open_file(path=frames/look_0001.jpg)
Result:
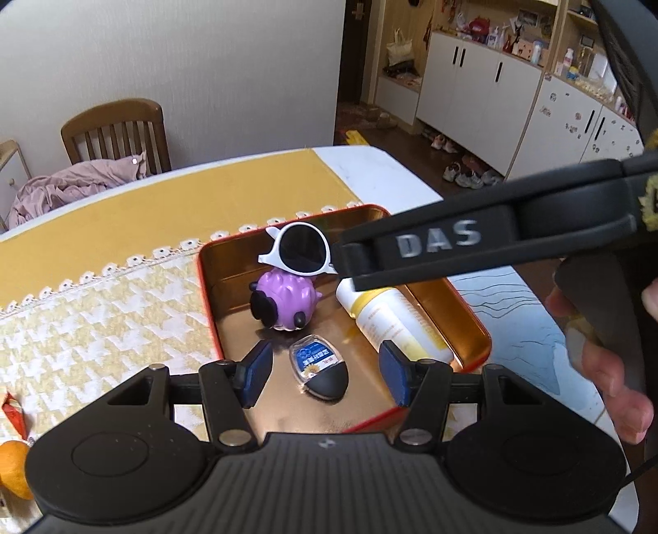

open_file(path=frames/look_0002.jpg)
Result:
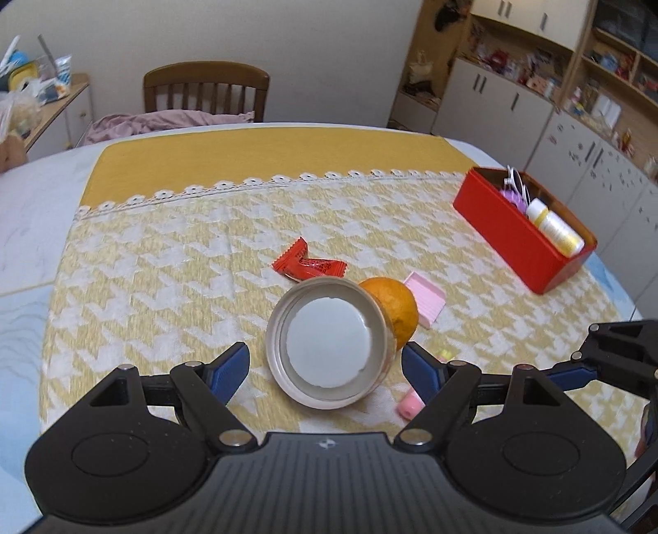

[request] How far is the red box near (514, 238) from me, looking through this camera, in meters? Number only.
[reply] 0.322
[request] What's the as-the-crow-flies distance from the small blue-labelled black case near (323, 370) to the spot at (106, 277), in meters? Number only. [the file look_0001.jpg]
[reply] 0.269
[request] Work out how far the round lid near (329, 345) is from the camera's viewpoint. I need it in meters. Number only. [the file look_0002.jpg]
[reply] 0.145
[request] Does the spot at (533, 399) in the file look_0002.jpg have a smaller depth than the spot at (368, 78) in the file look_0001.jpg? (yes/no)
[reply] yes
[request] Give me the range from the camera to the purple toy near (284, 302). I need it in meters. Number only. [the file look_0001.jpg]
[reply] 0.234
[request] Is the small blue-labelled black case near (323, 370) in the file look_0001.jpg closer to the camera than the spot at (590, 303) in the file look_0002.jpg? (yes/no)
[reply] yes
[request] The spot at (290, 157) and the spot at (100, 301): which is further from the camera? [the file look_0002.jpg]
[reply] spot at (290, 157)
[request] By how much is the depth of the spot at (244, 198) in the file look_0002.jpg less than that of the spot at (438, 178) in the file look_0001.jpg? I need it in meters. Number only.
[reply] 1.630
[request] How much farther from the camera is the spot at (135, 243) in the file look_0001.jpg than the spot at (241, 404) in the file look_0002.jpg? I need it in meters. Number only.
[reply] 0.151
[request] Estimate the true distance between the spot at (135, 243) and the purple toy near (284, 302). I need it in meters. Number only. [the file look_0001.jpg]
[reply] 0.232
